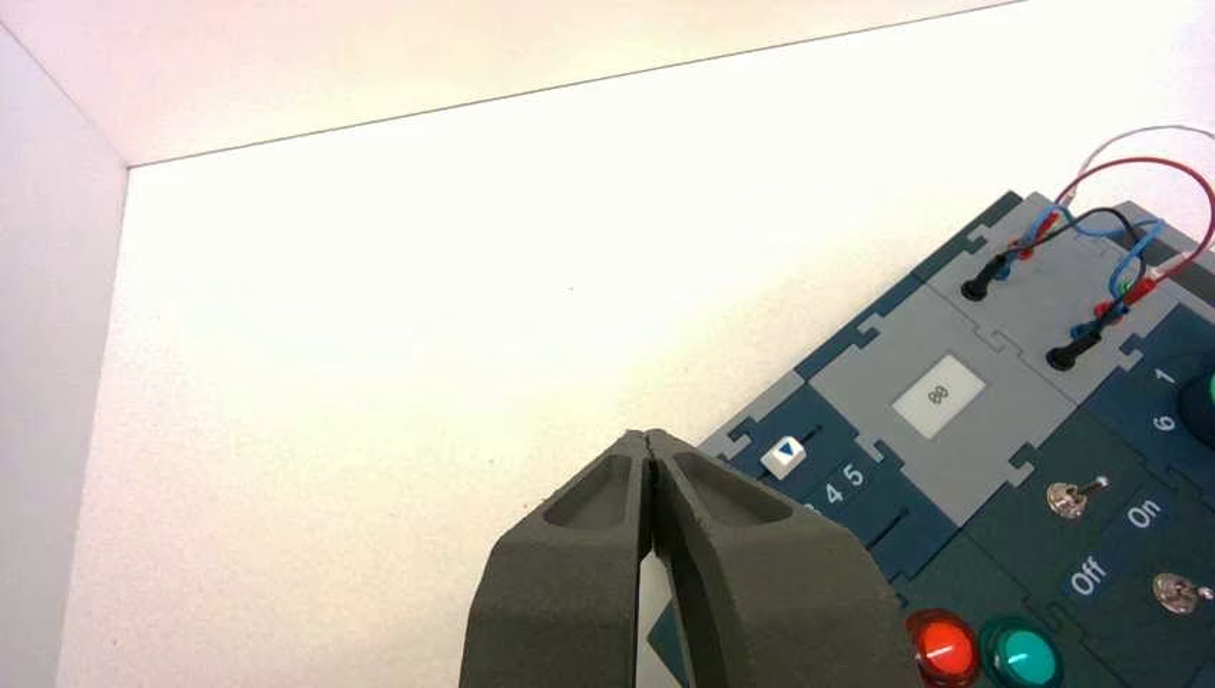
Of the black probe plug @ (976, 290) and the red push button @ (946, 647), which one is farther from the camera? the black probe plug
